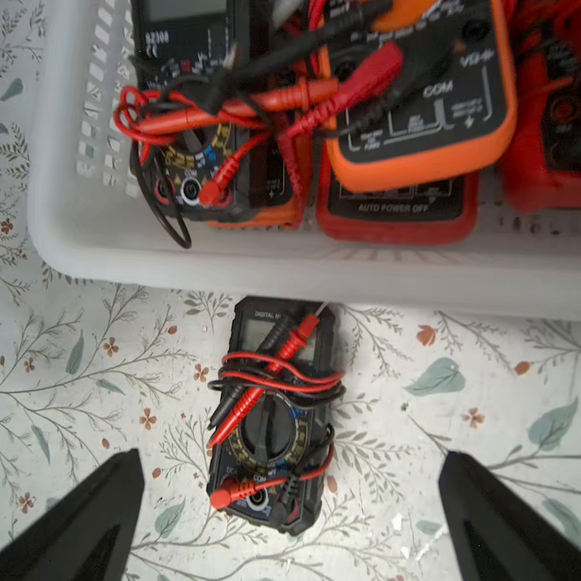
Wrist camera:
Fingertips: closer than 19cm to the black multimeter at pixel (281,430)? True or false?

true

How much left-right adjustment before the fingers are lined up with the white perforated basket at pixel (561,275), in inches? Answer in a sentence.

With respect to the gripper tips, the lateral displacement of the white perforated basket at pixel (561,275) is 3.3in right.

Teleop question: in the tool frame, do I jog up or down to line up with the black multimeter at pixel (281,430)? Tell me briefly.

Move down.

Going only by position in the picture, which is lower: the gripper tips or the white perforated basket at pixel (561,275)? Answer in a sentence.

In the picture, the gripper tips appear lower than the white perforated basket at pixel (561,275).

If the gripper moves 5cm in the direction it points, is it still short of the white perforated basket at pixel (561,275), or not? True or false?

false

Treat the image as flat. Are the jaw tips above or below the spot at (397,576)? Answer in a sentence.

The jaw tips appear above the spot at (397,576) in the image.

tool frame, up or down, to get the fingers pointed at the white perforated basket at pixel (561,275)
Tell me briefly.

The gripper should go up.

